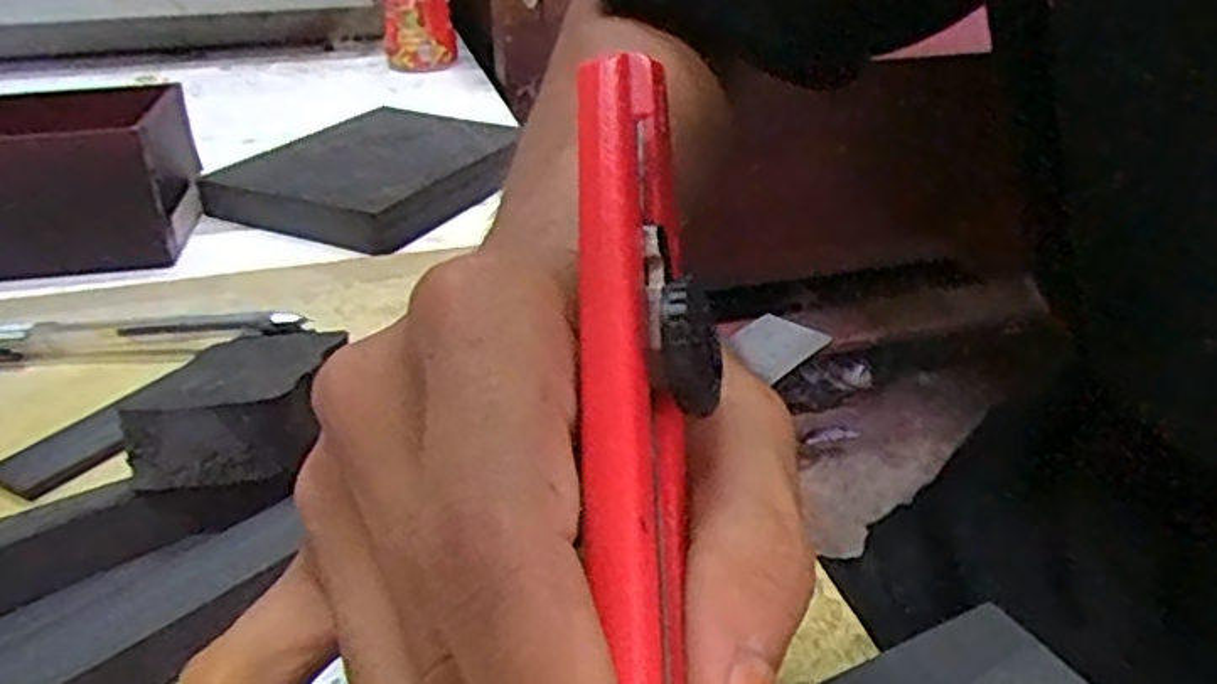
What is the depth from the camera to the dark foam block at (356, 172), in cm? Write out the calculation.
Edge pixels: (254, 227), (516, 127)
True span across the view ≈ 14.9 cm
Span in the image = √((516 - 254)² + (227 - 127)²) = 280 px
Focal length ≈ 950 px
Distance from the camera = focal length × true span / span in the image = 950 × 14.9 / 280 = 50.6 cm
